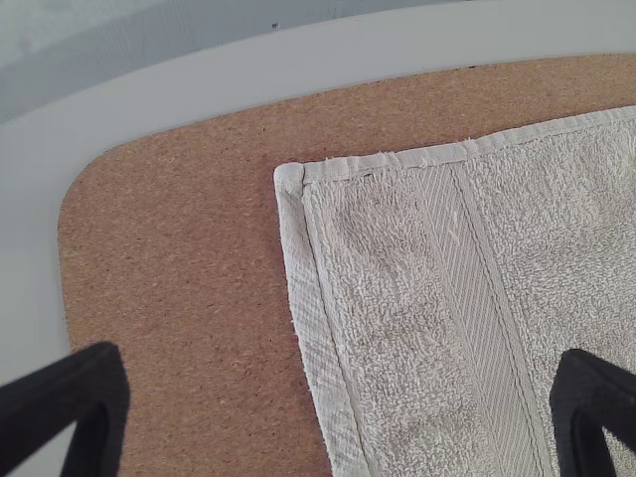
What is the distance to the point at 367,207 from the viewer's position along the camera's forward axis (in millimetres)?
235

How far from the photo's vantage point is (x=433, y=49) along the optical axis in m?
0.267

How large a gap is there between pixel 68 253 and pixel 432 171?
0.567 feet

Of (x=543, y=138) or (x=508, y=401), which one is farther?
(x=543, y=138)

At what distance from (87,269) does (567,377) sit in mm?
206

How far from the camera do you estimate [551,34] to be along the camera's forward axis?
0.275 m

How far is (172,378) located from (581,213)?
0.650 feet

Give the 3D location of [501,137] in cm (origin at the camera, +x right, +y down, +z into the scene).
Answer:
(7.6, -5.3, 24.9)

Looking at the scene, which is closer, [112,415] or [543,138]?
[112,415]

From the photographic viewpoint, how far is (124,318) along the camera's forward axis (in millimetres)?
218

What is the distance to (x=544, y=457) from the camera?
0.666ft

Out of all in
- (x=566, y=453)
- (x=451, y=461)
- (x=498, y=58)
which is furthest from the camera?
(x=498, y=58)

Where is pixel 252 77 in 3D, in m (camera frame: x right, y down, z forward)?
(-0.045, -0.085, 0.258)

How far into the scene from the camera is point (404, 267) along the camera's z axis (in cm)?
22.5

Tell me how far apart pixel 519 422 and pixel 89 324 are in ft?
0.620

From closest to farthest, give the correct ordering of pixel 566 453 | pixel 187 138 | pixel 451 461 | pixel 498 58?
pixel 566 453 < pixel 451 461 < pixel 187 138 < pixel 498 58

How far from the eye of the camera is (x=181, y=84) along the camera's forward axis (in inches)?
10.11

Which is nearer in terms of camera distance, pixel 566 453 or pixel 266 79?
pixel 566 453

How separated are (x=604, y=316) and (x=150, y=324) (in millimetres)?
201

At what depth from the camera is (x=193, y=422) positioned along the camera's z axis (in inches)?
8.07

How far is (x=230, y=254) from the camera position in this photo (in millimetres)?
228

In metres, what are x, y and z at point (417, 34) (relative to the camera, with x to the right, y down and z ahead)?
(0.040, -0.114, 0.270)

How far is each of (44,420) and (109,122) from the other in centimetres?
21.9
